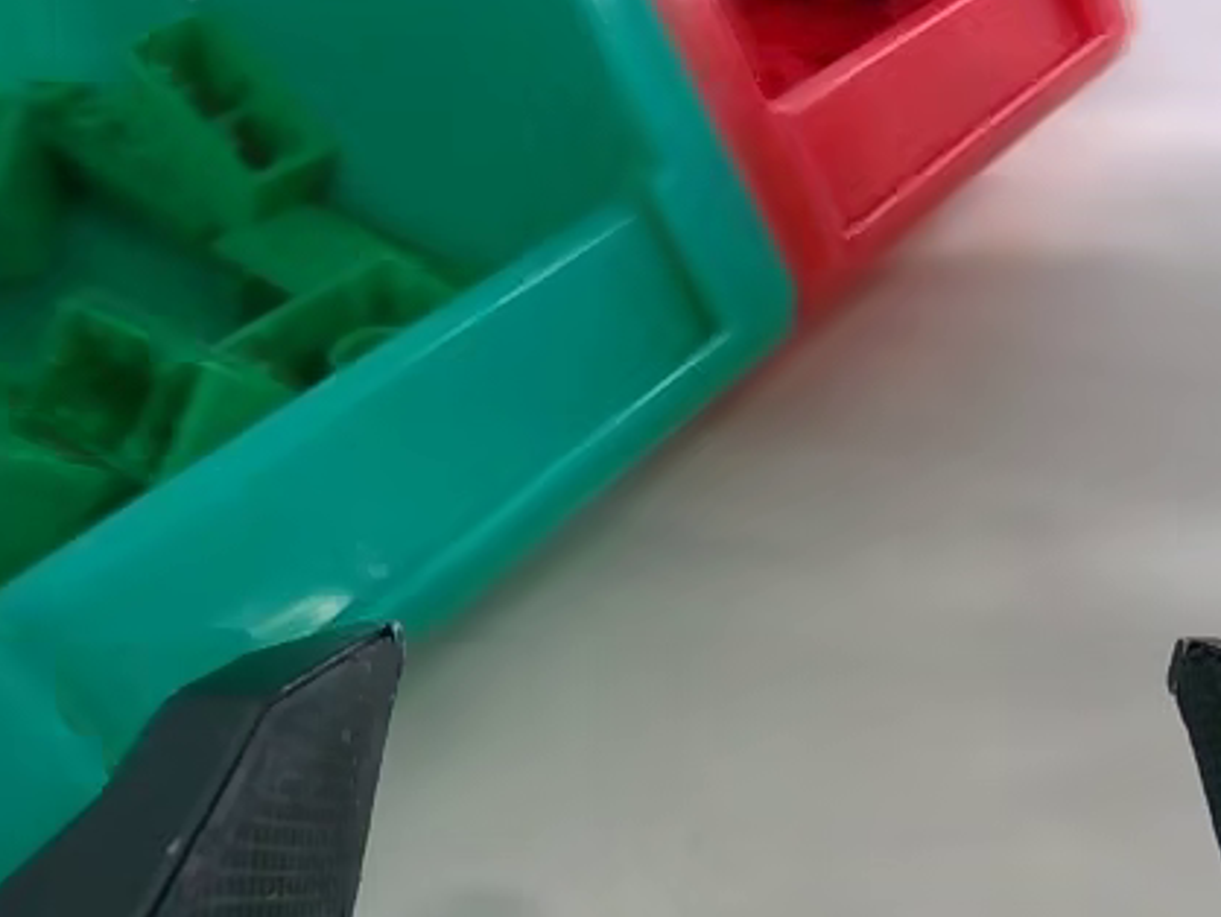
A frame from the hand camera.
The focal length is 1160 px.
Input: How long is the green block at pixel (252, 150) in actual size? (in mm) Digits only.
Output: 38
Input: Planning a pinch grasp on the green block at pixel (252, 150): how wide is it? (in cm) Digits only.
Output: 2.2
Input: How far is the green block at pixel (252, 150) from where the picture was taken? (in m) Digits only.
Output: 0.196
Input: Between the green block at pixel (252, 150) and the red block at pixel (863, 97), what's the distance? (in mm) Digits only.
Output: 104
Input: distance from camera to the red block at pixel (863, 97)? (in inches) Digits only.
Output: 7.3
